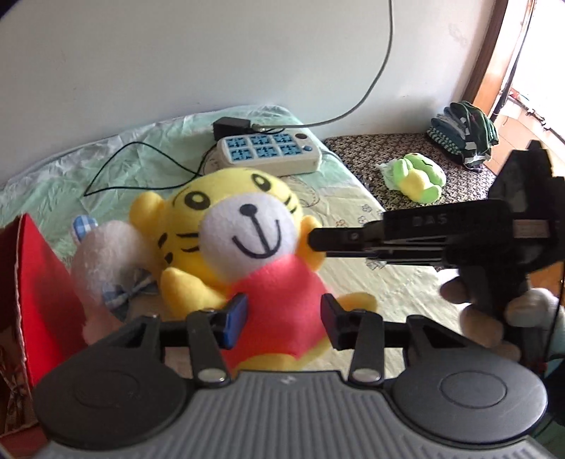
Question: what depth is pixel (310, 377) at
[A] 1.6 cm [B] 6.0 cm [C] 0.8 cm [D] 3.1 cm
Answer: B

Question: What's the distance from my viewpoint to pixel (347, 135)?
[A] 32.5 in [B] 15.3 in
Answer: A

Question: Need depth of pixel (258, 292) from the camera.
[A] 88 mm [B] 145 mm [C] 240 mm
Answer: B

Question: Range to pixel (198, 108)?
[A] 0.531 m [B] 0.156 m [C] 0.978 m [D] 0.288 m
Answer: A

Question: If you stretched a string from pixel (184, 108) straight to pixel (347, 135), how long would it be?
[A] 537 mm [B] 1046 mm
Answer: A

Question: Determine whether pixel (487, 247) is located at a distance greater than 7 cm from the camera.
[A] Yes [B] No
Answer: A

